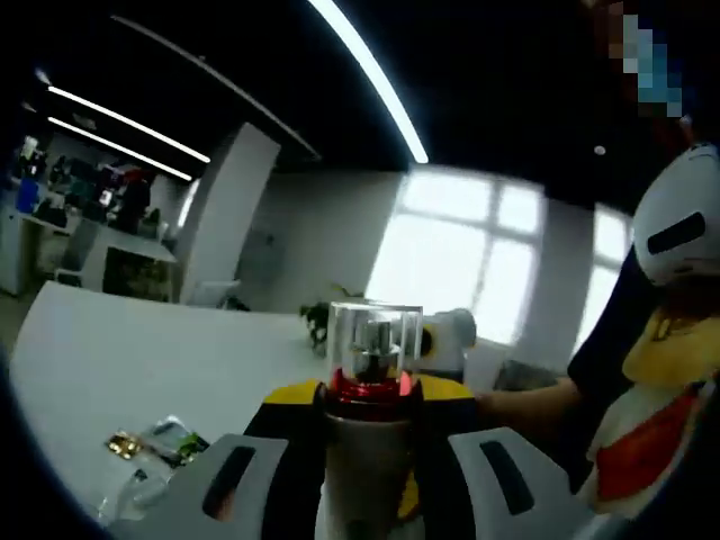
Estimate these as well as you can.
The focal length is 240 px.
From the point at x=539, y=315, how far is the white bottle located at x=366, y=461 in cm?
Somewhere around 260 centimetres.

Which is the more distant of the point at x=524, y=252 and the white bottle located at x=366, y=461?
Looks like the point at x=524, y=252.

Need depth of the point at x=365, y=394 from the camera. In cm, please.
It's 8 centimetres away.

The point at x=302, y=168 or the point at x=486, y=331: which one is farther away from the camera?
The point at x=302, y=168 is further away.

